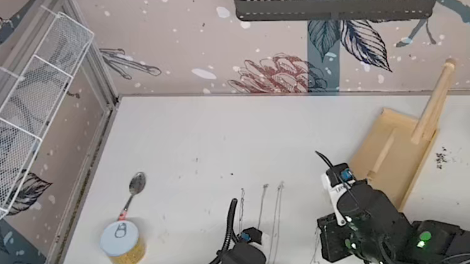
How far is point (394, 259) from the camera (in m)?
0.613
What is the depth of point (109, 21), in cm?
109.1
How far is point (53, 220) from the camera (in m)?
1.032
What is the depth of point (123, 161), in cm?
110.9
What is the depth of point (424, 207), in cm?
102.8
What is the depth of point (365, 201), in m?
0.609
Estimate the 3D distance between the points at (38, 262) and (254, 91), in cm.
65.2
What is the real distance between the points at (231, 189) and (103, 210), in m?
0.285
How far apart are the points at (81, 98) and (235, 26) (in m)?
0.429
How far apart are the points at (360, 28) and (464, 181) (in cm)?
44.5
